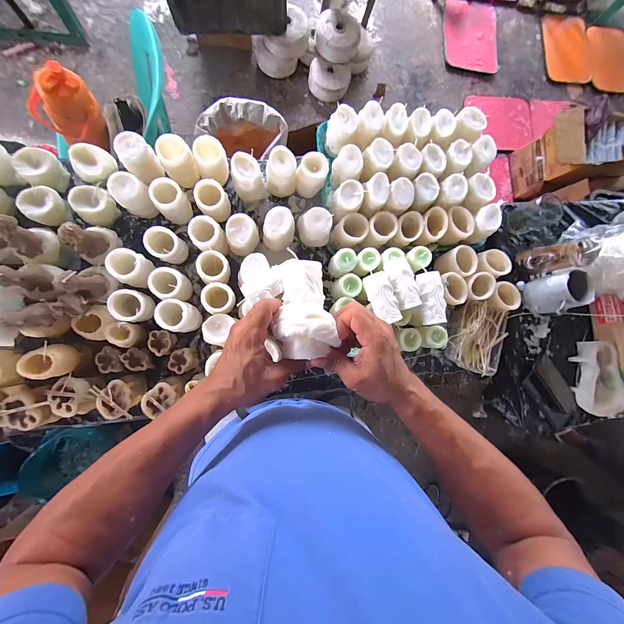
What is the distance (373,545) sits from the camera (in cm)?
19.4

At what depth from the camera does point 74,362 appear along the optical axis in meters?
0.529

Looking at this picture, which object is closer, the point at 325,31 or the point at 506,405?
the point at 506,405

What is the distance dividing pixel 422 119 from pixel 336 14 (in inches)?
44.71

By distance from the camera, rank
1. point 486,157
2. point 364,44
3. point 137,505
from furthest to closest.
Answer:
point 364,44 > point 486,157 > point 137,505

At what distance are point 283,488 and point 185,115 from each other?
1644 millimetres

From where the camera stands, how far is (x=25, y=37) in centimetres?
124.4

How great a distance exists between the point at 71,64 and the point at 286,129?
48.79 inches

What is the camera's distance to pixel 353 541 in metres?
0.197

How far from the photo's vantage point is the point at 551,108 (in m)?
1.544

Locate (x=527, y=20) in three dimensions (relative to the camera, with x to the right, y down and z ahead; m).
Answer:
(1.248, -1.688, 1.614)

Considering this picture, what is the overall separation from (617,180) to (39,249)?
83.55 inches

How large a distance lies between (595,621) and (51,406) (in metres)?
0.749

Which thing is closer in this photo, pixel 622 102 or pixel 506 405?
pixel 506 405

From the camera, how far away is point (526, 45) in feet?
5.295

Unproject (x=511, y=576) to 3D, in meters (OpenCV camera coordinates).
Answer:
(0.204, 0.270, 0.284)

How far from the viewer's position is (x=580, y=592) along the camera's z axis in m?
0.226

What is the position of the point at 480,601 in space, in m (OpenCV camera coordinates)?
(0.106, 0.182, 0.176)

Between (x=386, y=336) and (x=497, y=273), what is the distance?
1.732 ft

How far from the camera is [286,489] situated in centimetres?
24.2

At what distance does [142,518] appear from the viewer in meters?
0.298

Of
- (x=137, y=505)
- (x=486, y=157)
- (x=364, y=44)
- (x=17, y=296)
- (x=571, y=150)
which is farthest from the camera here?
(x=364, y=44)

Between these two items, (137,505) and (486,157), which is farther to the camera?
(486,157)
